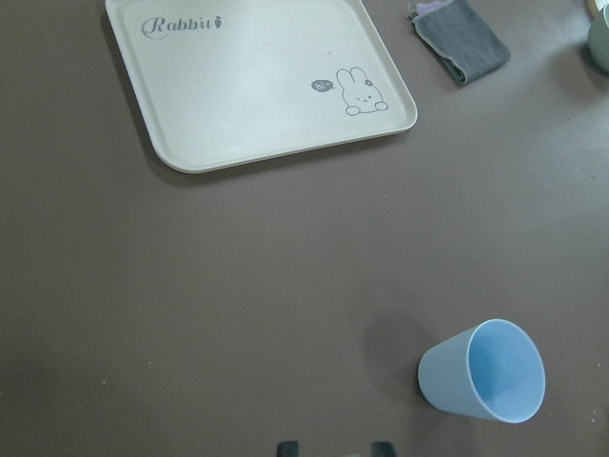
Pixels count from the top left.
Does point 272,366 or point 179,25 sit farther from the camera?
point 179,25
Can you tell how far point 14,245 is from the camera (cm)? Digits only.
33.0
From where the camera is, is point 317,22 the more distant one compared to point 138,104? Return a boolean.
True
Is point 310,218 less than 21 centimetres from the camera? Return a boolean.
False
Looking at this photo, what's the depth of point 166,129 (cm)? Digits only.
40.9
